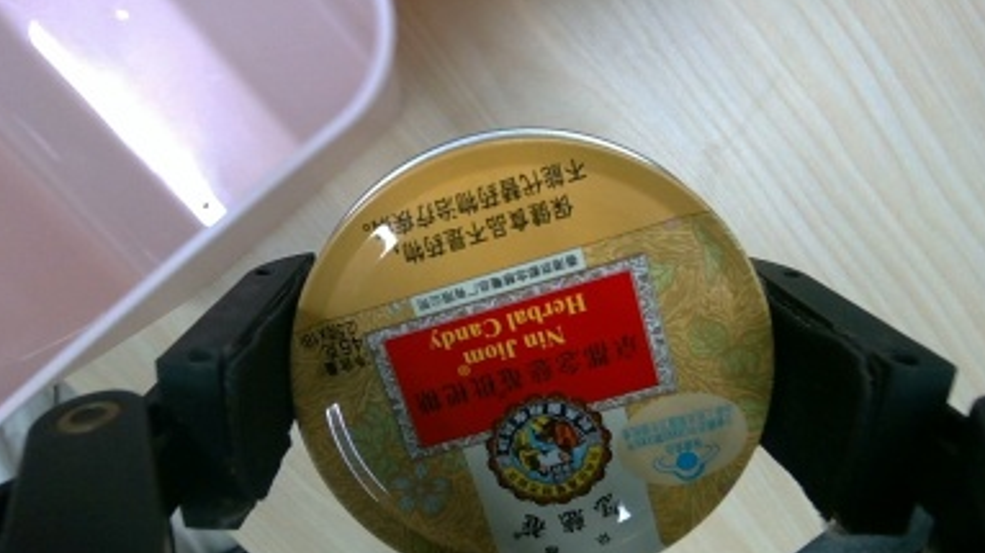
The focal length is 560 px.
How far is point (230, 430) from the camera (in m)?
0.063
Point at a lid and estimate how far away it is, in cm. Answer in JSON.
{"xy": [531, 374], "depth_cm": 6.9}
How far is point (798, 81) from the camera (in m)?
0.249
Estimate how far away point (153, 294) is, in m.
0.235
